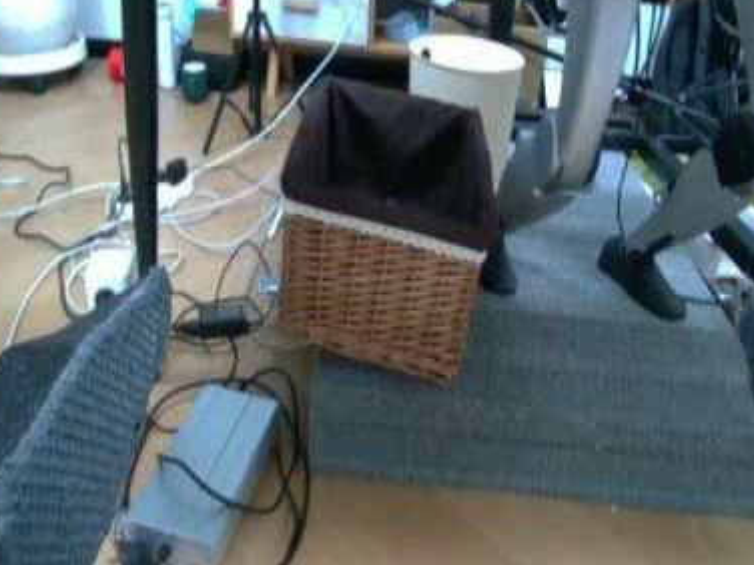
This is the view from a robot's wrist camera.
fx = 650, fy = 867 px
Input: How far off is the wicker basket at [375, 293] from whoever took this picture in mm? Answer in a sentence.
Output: I'd estimate 979 millimeters.
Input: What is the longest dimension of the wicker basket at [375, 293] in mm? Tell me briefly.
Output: 284 millimeters end to end.
